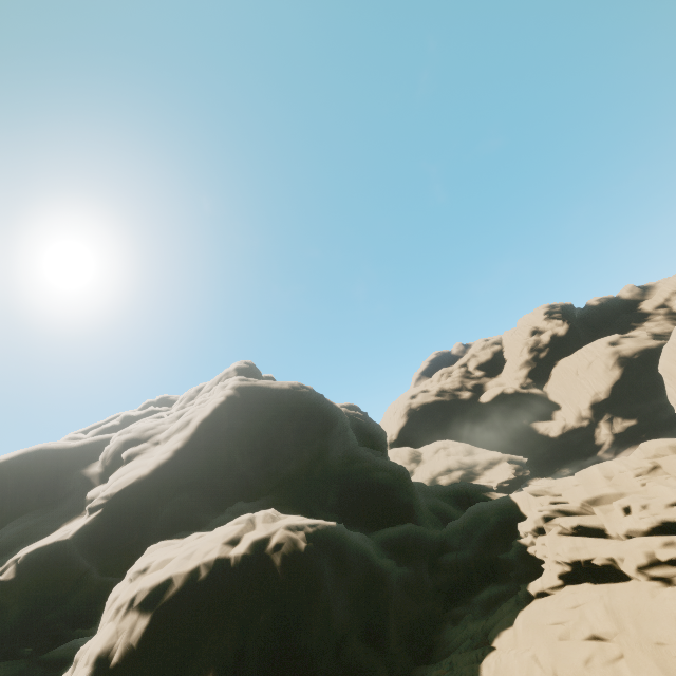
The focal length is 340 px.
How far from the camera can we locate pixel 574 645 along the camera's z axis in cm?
898

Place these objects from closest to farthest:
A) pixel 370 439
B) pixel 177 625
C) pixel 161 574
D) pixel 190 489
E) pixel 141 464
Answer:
pixel 177 625 → pixel 161 574 → pixel 190 489 → pixel 141 464 → pixel 370 439

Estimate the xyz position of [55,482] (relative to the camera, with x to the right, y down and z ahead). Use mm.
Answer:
(-23707, 12097, 28359)

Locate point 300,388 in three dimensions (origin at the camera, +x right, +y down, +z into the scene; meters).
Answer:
(-3.90, 5.21, 35.12)

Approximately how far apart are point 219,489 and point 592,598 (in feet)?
69.1

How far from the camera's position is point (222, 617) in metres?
10.5

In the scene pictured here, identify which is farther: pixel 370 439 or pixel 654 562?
pixel 370 439

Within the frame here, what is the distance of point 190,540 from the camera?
15.4 m

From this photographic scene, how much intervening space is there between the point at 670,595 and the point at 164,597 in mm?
14569

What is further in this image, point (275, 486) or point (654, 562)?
point (275, 486)

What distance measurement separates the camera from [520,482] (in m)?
65.7

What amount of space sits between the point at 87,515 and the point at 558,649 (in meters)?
23.3

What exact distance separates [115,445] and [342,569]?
80.0 feet

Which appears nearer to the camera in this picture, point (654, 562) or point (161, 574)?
point (654, 562)

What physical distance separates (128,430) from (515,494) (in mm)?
31526

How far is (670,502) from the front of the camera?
430 inches

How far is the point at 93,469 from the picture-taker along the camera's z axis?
2755 centimetres

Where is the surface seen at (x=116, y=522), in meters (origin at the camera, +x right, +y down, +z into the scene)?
(-11.95, 9.95, 18.25)

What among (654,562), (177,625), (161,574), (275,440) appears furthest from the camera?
(275,440)

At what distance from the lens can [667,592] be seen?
28.7 feet

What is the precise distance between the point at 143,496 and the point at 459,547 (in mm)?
18852

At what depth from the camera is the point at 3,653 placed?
14.8 m

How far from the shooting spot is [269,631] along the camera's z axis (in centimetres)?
980
